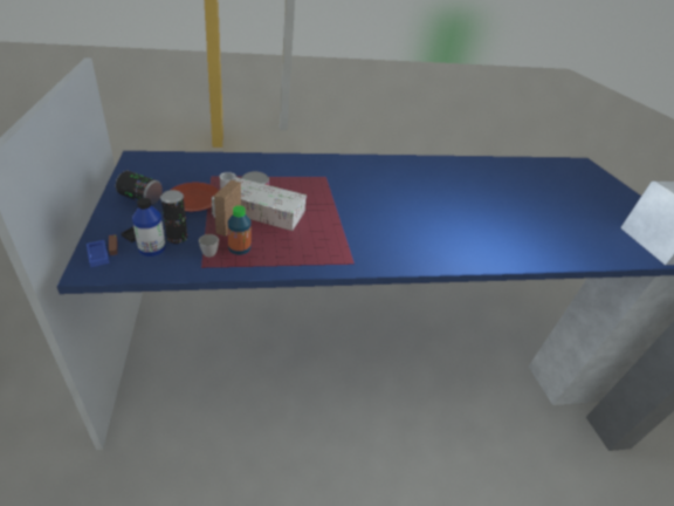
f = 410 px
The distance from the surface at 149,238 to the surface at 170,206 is 9.0 centimeters.
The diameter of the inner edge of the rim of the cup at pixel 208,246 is 4.3 centimeters.
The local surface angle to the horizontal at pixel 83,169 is 90°.
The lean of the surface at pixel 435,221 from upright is 90°.
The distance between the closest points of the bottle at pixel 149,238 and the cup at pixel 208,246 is 9.0 centimeters.
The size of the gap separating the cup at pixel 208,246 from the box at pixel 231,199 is 5.3 centimeters.
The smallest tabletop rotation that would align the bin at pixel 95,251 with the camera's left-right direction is 59°.
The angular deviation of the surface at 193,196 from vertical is 90°.
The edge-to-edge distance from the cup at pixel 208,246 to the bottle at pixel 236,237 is 2.5 centimeters.
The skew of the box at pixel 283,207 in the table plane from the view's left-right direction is 16°.
